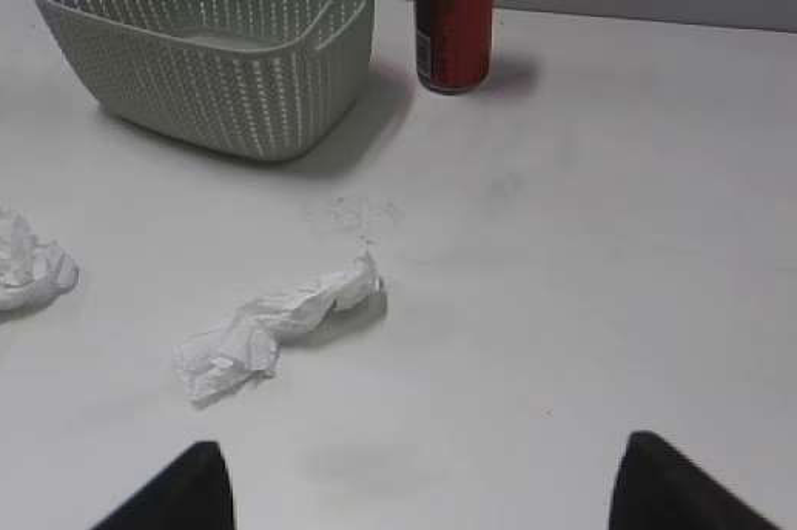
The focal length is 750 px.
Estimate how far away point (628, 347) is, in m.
0.40
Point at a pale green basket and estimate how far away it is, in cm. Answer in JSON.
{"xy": [213, 68], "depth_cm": 44.6}
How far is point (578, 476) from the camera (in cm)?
35.6
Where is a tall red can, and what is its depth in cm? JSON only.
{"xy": [450, 43], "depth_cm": 52.8}
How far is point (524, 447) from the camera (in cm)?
36.7
